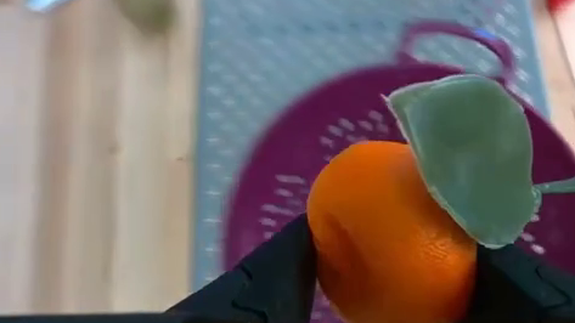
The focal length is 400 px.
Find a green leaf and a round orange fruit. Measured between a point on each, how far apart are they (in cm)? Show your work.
Green leaf: at (471, 158), depth ≈ 7.7 cm
Round orange fruit: at (384, 248), depth ≈ 8.0 cm
Gap in the image plane ≈ 2.5 cm
Depth gap = 8.0 - 7.7 = 0.3 cm
Straight-line distance = √(gap in the image plane² + depth gap²) = √(2.5² + 0.3²) = 2.5 cm
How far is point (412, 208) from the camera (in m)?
0.081
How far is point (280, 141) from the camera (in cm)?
17.7
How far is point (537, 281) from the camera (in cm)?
6.7
